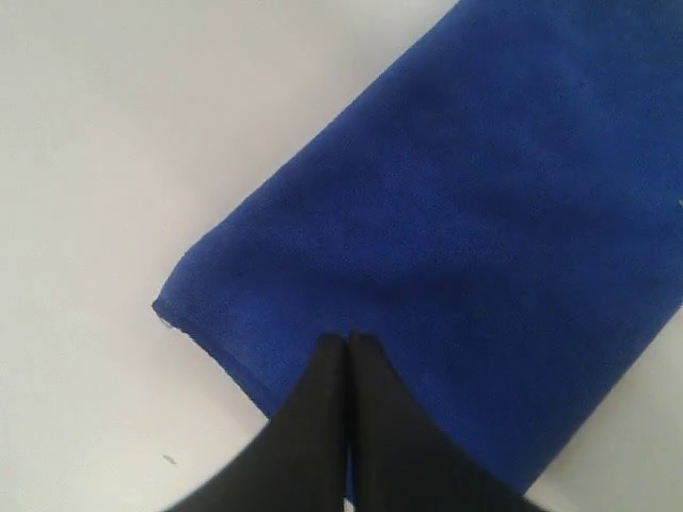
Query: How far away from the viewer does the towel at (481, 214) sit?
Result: 9.2 inches
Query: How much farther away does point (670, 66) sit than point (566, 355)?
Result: 1.3 inches
